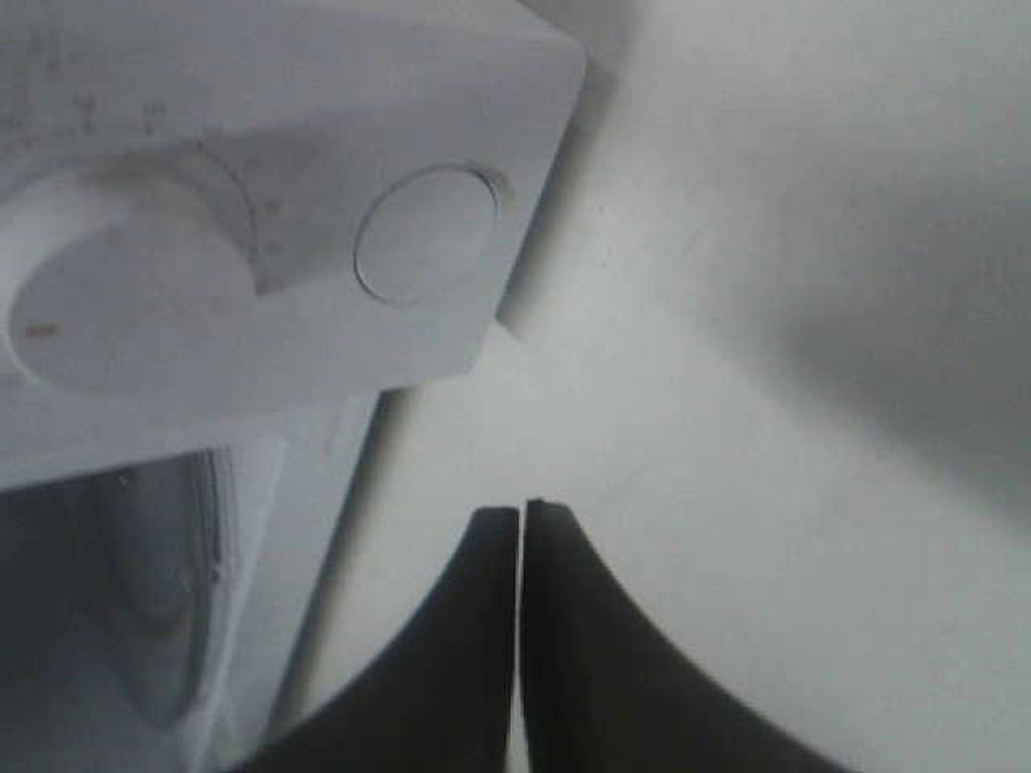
[request] Determine the physical width of the round door button. In cm, please. Just the number.
[reply] 3.5
[request] The knob is how far from the camera? In cm, please. Just the number.
[reply] 12.5
[request] What is the distance between the knob @ (121, 308) and the round door button @ (429, 231), measured point to point? In cm, please. Just the number.
[reply] 6.7
[request] What's the z-distance of the round door button from the camera? In cm, please. Just the number.
[reply] 17.3
